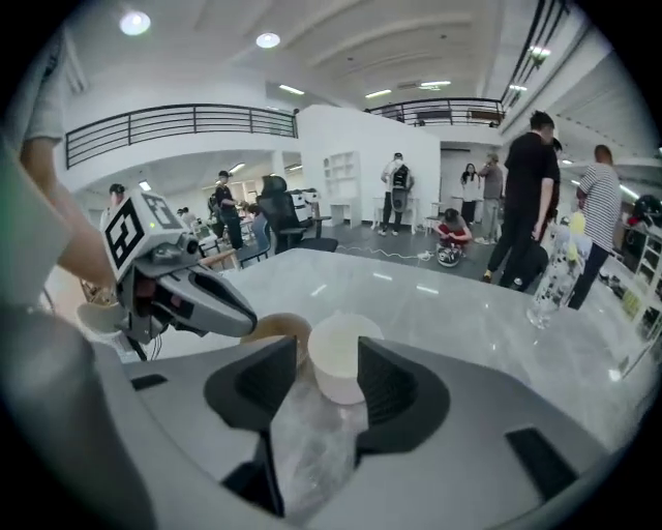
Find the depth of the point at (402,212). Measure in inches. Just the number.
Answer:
122.3
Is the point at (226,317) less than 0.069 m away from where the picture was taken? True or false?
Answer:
false
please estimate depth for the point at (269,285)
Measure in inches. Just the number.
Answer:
17.6
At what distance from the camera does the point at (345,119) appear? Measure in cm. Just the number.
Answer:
307.5
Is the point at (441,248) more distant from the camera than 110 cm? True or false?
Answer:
true
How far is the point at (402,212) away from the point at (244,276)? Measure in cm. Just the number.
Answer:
340.4
